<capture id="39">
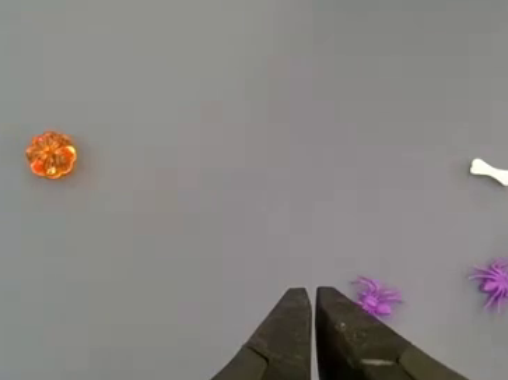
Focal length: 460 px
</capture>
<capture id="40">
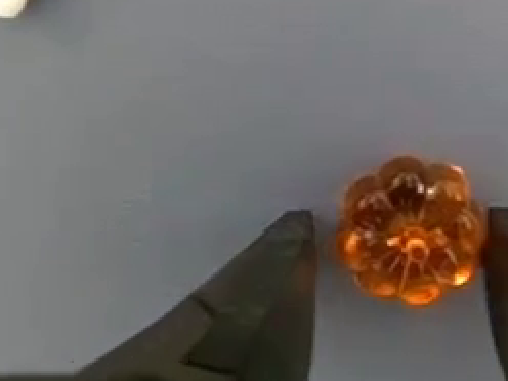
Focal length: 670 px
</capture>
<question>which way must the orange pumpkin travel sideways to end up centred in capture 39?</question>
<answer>Right.</answer>
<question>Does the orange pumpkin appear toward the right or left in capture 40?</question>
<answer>Right.</answer>
